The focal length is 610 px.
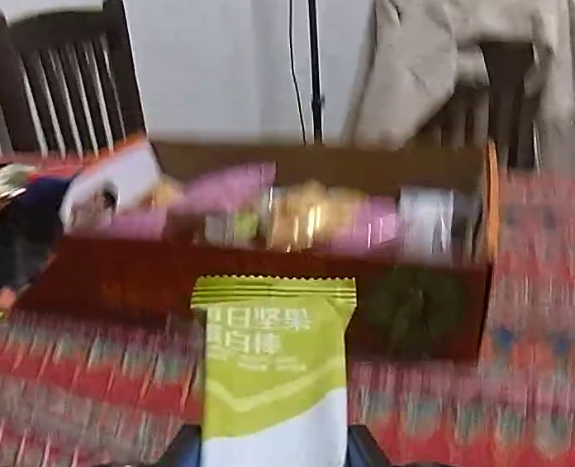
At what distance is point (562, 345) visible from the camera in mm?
336

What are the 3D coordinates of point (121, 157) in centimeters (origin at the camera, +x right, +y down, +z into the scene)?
(-15.0, -7.1, 54.4)

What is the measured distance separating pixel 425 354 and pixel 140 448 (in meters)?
0.160

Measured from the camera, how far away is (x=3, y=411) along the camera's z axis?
11.97 inches

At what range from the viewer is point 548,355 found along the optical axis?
32.7 centimetres

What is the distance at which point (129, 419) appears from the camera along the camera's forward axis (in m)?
0.297

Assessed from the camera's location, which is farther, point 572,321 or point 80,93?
point 80,93

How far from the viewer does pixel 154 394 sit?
31.5 cm

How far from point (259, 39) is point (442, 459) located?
6.262 feet

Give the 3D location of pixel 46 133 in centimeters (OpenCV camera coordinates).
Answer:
(-43.8, -19.0, 105.7)

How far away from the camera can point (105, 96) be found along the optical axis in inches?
48.28

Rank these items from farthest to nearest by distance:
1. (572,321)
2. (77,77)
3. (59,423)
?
(77,77) → (572,321) → (59,423)

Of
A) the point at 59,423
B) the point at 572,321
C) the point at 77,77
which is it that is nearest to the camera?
the point at 59,423

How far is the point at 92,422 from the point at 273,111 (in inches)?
73.35

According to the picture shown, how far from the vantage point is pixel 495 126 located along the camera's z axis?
1.247m

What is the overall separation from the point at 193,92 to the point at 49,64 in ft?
2.099

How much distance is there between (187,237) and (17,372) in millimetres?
133

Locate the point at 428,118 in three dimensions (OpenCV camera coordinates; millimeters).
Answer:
(296, -246, 1262)

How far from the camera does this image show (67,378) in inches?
13.02

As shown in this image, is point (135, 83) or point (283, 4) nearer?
point (135, 83)

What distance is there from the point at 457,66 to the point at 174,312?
1023 millimetres

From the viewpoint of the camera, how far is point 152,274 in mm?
361

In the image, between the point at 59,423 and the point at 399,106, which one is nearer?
the point at 59,423
